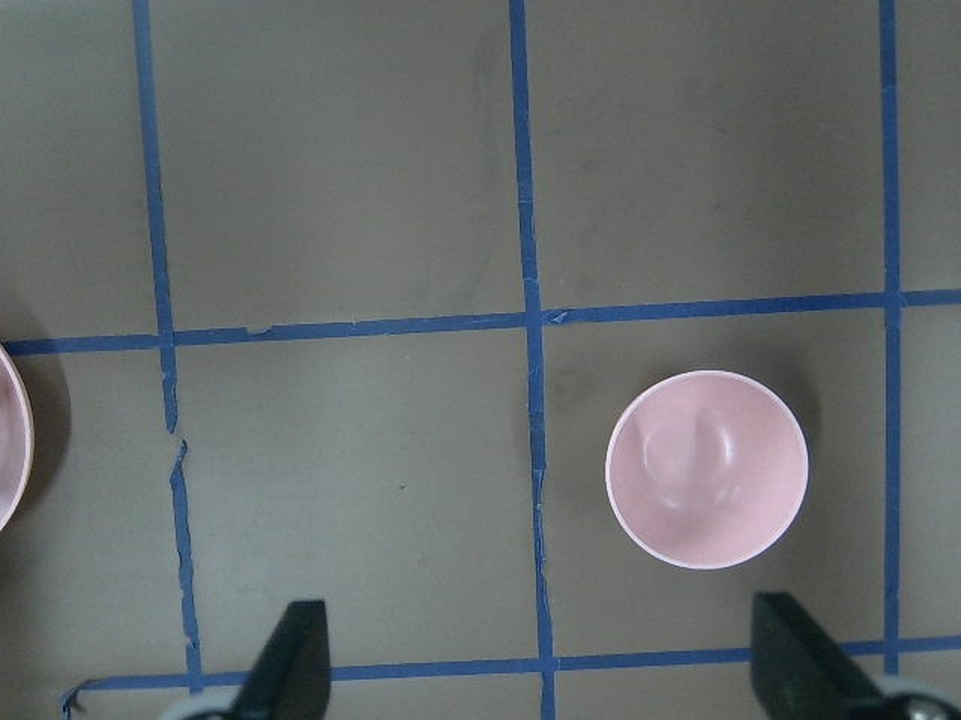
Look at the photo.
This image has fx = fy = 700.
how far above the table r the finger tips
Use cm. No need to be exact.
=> 30 cm
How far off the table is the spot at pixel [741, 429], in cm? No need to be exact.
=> 2 cm
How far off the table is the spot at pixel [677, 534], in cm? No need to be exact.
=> 3 cm
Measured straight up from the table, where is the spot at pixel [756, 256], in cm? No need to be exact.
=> 0 cm
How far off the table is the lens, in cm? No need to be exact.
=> 46 cm
